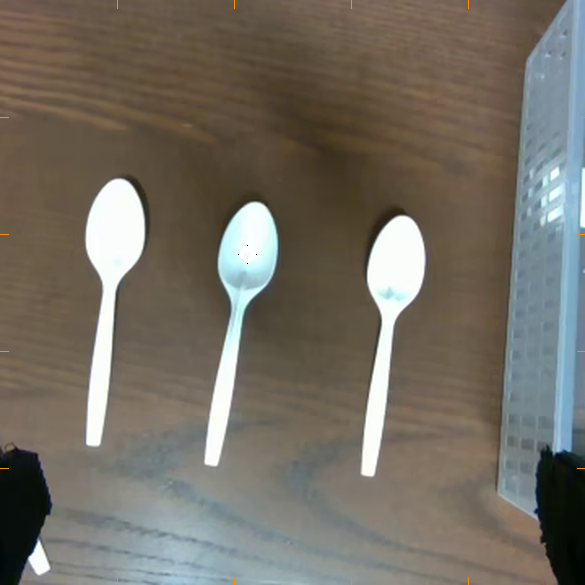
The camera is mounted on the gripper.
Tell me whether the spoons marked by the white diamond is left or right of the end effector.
left
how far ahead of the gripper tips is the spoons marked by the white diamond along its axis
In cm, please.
24.5
